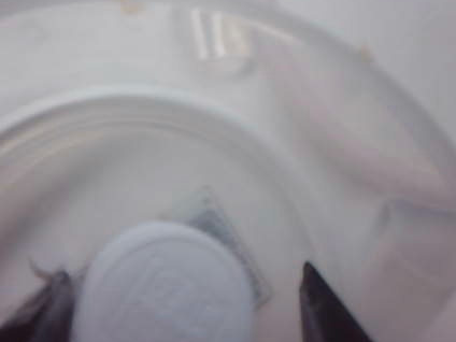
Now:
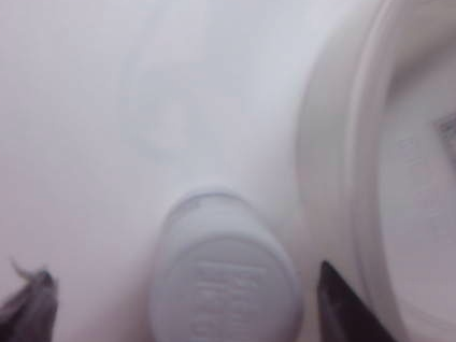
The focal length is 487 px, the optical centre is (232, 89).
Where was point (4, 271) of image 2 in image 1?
out of view
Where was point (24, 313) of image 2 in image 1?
on the gripper
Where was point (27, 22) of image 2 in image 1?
out of view
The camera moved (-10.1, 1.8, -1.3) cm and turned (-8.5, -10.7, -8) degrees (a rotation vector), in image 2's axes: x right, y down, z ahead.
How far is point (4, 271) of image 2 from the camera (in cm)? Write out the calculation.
Match in image 1: out of view, so can't triangulate
Depth by eye ≈ 15.4 cm
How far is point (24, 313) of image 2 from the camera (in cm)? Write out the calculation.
Match in image 1: it moves with the camera, so can't triangulate
Depth by eye ≈ 8.3 cm
